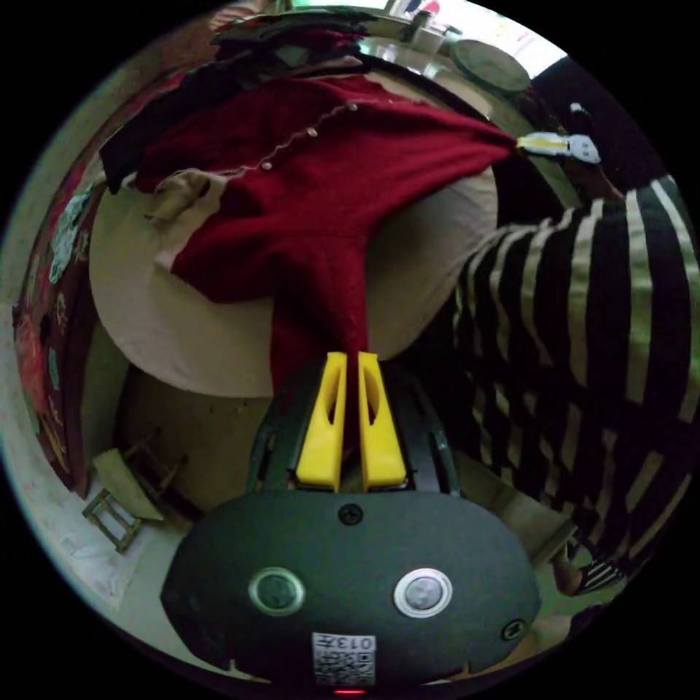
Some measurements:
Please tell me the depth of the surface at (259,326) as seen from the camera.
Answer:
10.2 inches
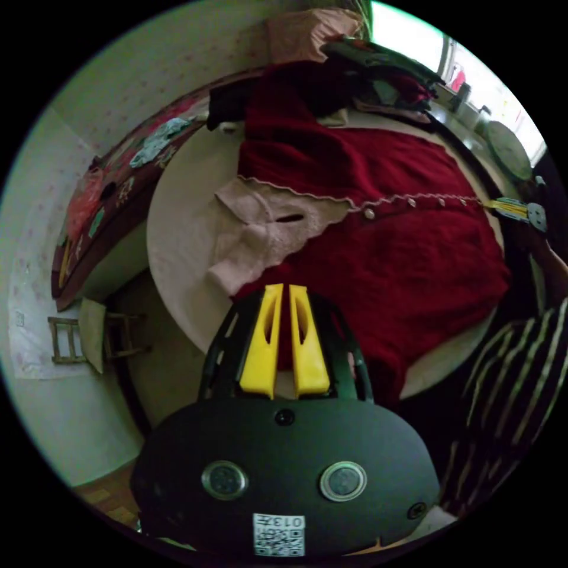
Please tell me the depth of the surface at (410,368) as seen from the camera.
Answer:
8.4 inches
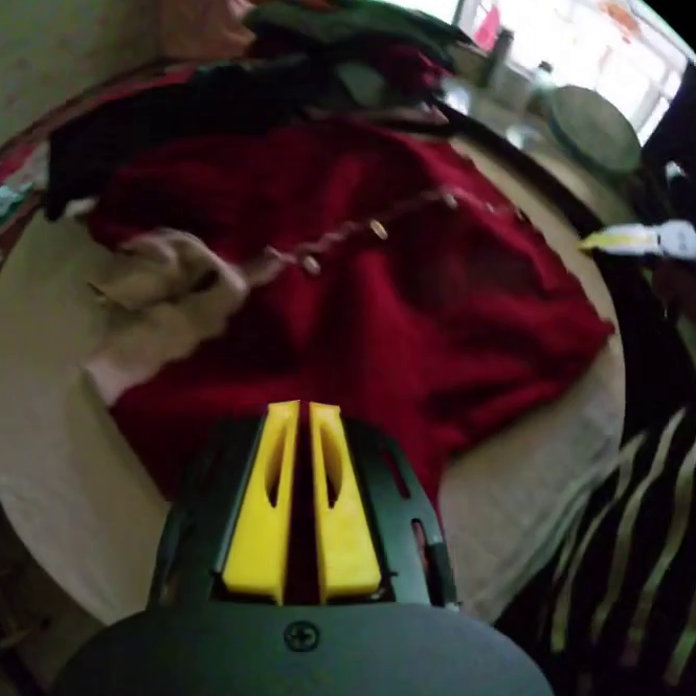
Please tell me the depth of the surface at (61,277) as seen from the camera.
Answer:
11.1 inches
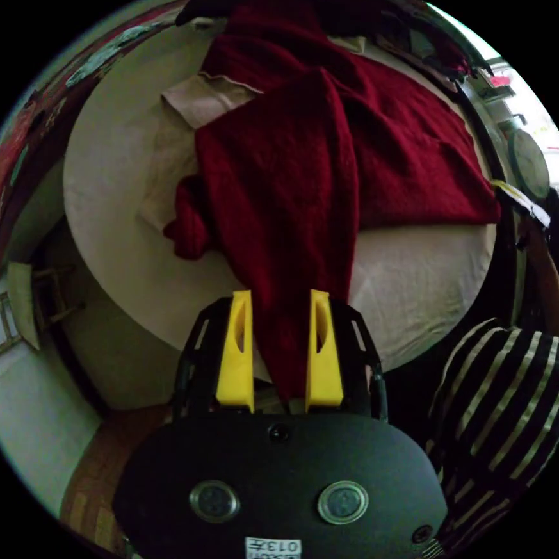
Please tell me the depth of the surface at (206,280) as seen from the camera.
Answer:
7.2 inches
